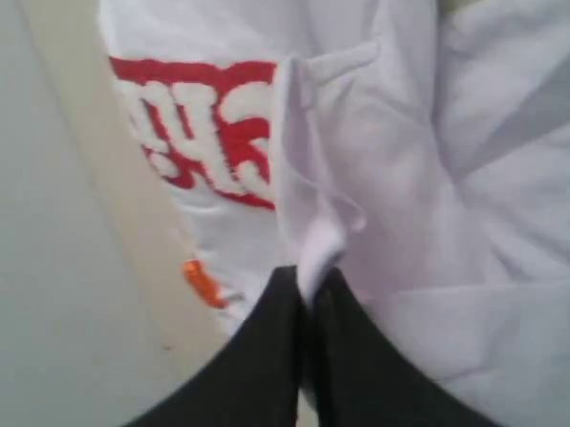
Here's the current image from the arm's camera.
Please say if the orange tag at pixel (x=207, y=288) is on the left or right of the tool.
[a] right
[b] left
b
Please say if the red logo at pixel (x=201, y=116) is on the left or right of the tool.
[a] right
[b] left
b
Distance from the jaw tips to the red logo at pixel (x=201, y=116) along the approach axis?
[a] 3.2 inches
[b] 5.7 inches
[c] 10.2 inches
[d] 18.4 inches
b
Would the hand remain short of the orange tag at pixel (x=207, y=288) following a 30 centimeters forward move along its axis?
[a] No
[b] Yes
a
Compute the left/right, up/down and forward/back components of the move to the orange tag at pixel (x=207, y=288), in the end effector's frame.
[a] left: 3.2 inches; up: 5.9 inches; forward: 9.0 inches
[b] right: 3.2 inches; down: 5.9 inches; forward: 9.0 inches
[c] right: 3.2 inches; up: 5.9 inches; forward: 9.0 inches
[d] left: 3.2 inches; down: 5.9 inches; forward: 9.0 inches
d
